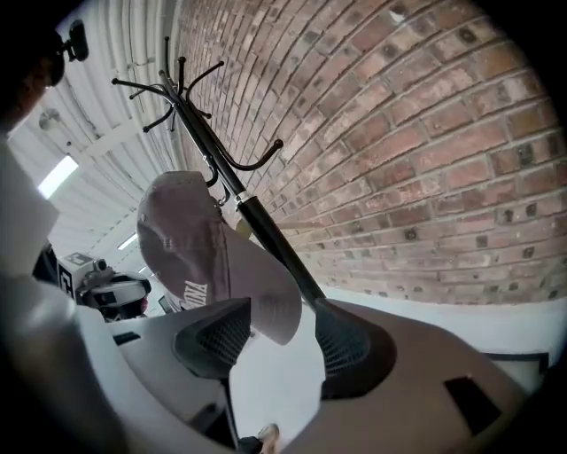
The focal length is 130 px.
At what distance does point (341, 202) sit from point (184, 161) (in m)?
2.563

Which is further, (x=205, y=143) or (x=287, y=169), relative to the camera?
(x=287, y=169)

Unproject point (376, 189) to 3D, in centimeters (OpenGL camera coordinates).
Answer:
(26.0, 11.9, -31.5)

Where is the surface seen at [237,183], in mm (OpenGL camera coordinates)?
(-92, 102, -263)

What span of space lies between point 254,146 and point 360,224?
57.1cm

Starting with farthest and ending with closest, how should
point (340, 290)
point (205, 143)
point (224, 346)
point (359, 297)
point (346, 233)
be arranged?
1. point (340, 290)
2. point (359, 297)
3. point (346, 233)
4. point (205, 143)
5. point (224, 346)

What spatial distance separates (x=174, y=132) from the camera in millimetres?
1237

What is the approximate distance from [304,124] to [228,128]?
0.521 m

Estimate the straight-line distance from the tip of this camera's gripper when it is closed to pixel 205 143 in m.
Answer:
0.337

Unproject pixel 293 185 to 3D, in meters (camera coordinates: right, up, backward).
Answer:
(0.050, 0.199, -0.549)

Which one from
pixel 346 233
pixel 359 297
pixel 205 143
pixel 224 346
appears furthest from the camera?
pixel 359 297

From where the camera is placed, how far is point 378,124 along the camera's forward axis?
217mm

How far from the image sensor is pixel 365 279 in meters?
0.547

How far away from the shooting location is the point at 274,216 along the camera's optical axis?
84.0cm

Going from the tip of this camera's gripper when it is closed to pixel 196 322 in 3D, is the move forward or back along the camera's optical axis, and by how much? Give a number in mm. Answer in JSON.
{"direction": "back", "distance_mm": 56}

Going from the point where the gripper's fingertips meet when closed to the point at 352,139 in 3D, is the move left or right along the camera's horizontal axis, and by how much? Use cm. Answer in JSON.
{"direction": "right", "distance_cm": 18.9}

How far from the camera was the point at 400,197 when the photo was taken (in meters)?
0.277

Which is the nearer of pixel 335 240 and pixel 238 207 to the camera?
pixel 238 207

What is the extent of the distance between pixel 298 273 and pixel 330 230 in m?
0.334

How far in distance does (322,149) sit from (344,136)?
79 millimetres

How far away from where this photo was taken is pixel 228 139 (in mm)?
685

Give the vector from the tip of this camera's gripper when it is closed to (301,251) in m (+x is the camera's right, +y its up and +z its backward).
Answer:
(0.133, -0.067, -0.744)

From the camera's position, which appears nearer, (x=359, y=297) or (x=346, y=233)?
(x=346, y=233)

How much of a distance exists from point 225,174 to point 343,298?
0.820 m

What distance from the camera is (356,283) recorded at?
1.997ft

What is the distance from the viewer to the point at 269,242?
0.892ft

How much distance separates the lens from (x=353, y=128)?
26.3 centimetres
